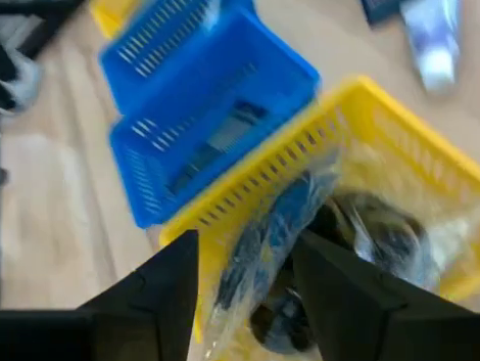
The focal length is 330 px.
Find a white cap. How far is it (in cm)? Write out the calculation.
Position in the image: (437, 65)
Opposite edges: (435, 48), (438, 93)
Apparent size = sqrt((438 - 435)^2 + (93 - 48)^2) = 45 px
True size: about 2.6 cm
Distance from the camera = focal length * true size / apparent size = 330 * 2.6 / 45 = 19.1 cm
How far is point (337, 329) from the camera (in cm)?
7.6
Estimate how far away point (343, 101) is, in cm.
18.0
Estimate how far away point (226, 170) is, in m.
0.208
